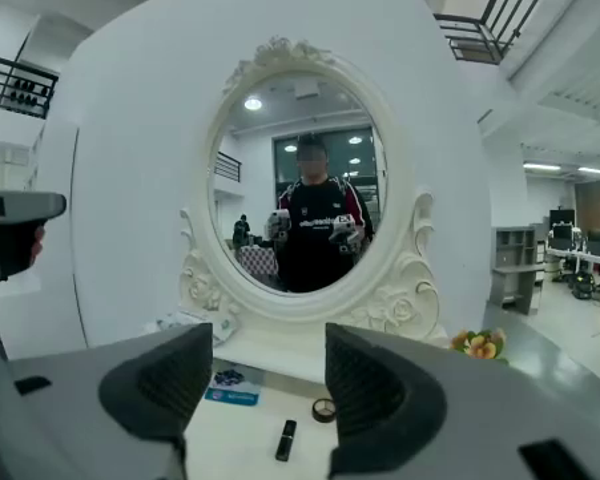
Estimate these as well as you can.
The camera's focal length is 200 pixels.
camera proximity the spot at pixel x=409, y=134 vs the spot at pixel x=225, y=121: The spot at pixel x=409, y=134.
the spot at pixel x=262, y=399 camera range: 35.4 cm.
the spot at pixel x=144, y=100 z distance from camera: 53.7 cm.
the spot at pixel x=285, y=335 camera range: 46.4 cm.
further back: the spot at pixel x=398, y=275 or the spot at pixel x=188, y=273: The spot at pixel x=188, y=273.
